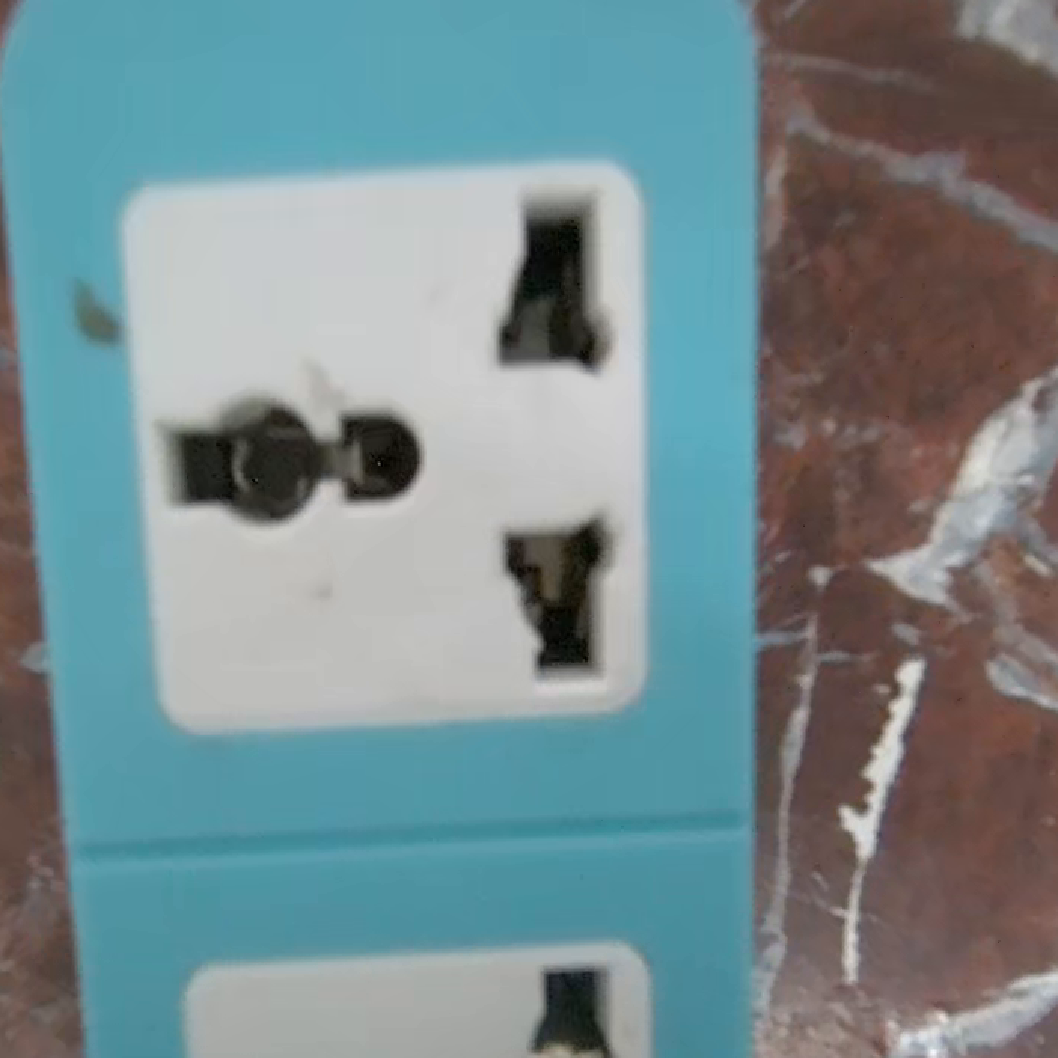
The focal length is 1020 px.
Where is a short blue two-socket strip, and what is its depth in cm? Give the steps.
Location: (379, 841)
Edges: (55, 729), (754, 729)
Size in pixels = 754 - 55 = 699 px
True size ≈ 4.9 cm
Depth = focal length * true size / size in pixels = 1020 * 4.9 / 699 = 7.2 cm
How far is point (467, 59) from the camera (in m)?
0.064
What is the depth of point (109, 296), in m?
0.067
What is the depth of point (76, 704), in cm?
7.1
